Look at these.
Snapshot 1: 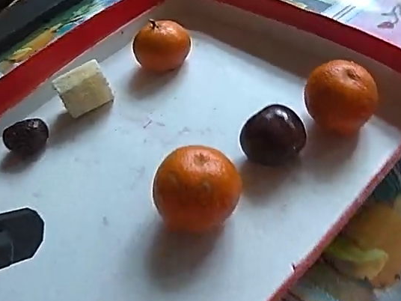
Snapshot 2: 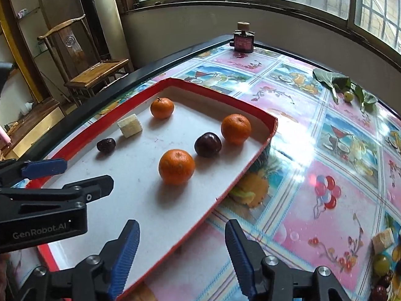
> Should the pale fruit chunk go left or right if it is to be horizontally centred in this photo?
right
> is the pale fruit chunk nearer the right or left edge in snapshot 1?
left
